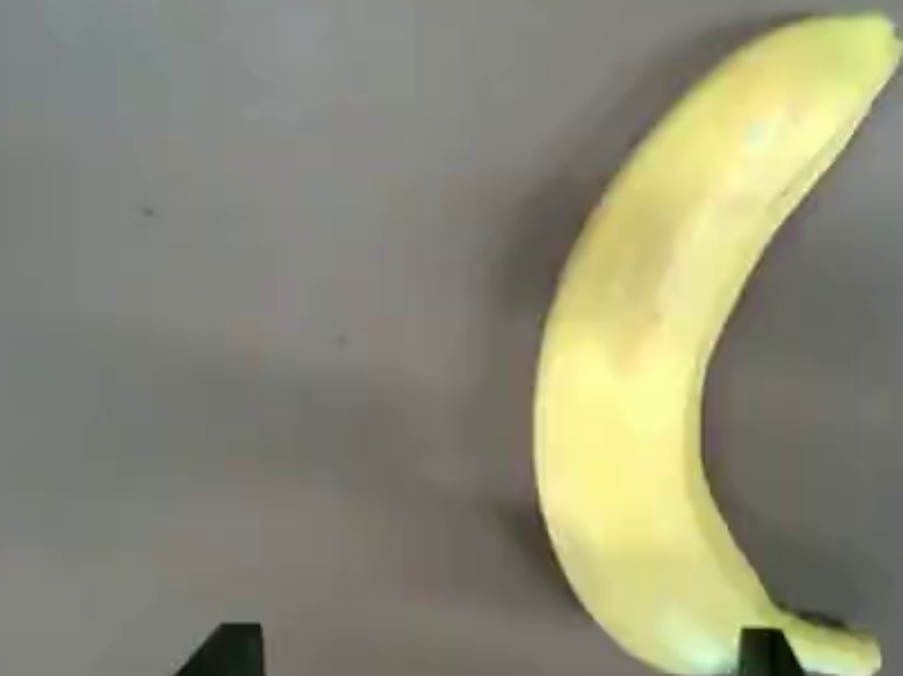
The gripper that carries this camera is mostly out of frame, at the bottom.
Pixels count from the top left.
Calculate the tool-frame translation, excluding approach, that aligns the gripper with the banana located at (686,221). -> Move the gripper 37 millimeters right and 77 millimeters up.
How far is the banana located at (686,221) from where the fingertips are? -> 98 millimeters away.
